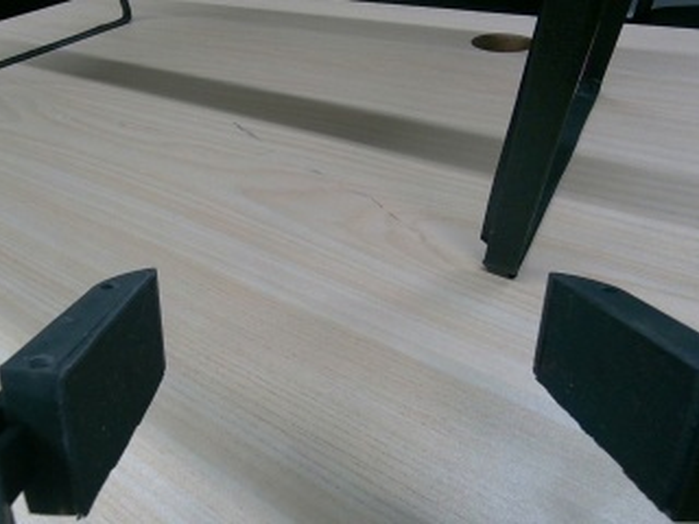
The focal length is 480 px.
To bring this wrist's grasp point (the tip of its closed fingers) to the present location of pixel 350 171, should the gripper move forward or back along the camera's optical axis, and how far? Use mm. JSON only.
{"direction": "forward", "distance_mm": 31}

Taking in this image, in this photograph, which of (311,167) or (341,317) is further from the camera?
(311,167)

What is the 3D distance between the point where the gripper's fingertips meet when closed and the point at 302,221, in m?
0.023

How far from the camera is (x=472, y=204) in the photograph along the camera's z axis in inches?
5.12

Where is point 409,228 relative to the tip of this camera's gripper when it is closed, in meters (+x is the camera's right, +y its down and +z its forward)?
(0.017, -0.015, 0.010)

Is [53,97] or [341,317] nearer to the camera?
[341,317]

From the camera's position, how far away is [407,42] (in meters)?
0.238

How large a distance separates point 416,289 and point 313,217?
3.6 cm

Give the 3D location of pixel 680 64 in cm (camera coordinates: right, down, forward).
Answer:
(13.3, -8.0, 20.5)

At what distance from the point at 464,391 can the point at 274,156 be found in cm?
9.8

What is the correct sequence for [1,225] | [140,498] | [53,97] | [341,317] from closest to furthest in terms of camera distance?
[140,498]
[341,317]
[1,225]
[53,97]

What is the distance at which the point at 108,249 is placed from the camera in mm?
116

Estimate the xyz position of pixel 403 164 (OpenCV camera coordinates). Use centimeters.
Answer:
(1.6, -3.0, 14.7)

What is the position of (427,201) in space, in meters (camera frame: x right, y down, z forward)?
(0.021, -0.016, 0.131)

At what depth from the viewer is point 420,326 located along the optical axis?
0.097 m

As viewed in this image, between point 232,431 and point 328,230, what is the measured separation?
5.8cm

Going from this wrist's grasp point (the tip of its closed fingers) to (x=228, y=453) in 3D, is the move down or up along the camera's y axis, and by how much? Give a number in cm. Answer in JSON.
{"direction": "down", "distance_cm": 2.5}

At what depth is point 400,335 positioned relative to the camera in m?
0.096

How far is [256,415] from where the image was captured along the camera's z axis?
3.22 inches

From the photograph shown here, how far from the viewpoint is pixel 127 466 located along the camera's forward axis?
74 mm

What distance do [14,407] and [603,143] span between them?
0.166 meters

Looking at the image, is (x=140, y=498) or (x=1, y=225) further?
(x=1, y=225)

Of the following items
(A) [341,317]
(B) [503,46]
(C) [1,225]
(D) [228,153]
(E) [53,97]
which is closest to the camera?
(A) [341,317]

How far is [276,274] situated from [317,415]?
0.125 ft

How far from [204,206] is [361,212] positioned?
4.4 centimetres

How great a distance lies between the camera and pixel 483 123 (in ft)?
0.548

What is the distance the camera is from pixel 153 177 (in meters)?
0.143
